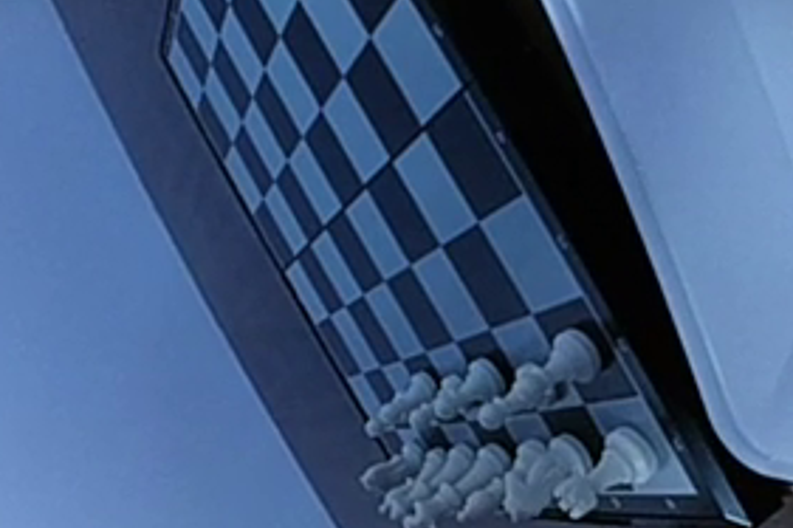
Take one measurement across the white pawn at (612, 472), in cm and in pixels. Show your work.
Physical span ~ 2.9 cm
Opposite edges: (572, 514), (645, 440)
Apparent span = sqrt((645 - 572)**2 + (514 - 440)**2) = 104 px
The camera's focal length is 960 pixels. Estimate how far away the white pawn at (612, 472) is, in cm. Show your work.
Depth = focal length * physical span / apparent span = 960 * 2.9 / 104 = 26.8 cm
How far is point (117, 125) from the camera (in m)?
0.814
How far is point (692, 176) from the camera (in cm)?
17.3
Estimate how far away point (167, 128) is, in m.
0.651
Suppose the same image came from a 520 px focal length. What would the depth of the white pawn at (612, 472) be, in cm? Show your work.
Depth = focal length * physical span / apparent span = 520 * 2.9 / 104 = 14.5 cm
